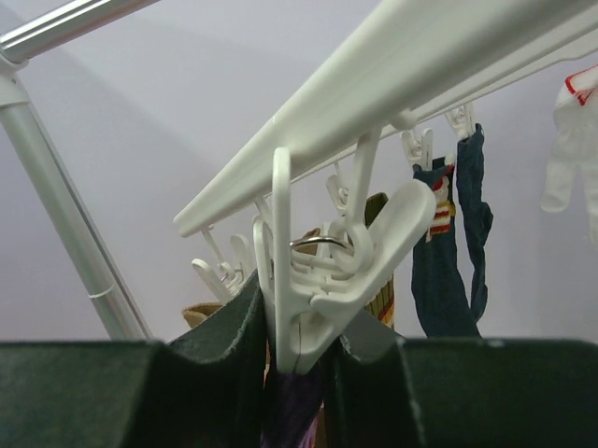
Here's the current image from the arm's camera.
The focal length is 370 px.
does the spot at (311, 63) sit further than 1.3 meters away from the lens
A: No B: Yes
A

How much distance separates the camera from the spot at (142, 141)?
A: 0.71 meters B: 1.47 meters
A

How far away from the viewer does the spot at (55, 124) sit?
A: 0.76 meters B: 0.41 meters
A

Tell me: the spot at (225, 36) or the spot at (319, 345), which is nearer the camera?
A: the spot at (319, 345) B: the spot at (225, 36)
A

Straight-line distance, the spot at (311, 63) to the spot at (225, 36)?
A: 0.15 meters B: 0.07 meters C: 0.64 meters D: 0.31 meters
A

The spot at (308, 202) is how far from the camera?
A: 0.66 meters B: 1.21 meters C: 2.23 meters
A

